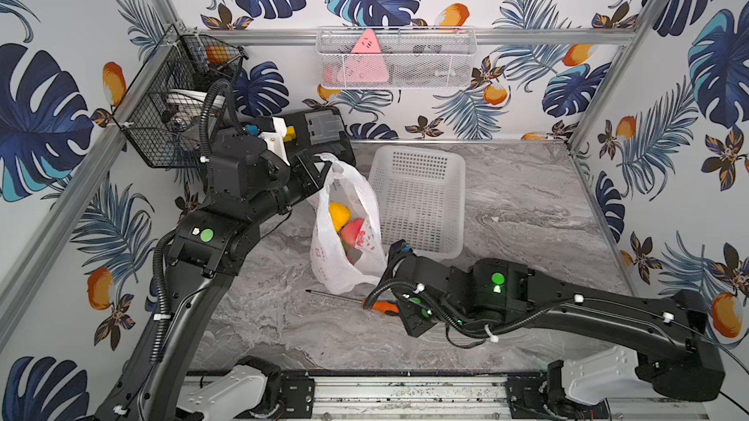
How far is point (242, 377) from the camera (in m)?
0.611
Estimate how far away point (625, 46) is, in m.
0.963
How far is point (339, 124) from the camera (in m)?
1.048
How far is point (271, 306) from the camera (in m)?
0.890
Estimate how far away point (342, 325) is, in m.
0.864
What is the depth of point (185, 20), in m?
0.934
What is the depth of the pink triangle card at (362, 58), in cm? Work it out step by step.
Edges: (362, 33), (362, 83)
True size ≈ 12.3 cm
Size in the image = 83 − 33 = 50 px
Focal length ≈ 360 px
Depth = focal length × true size ÷ size in the image = 360 × 12.3 ÷ 50 = 88.6 cm
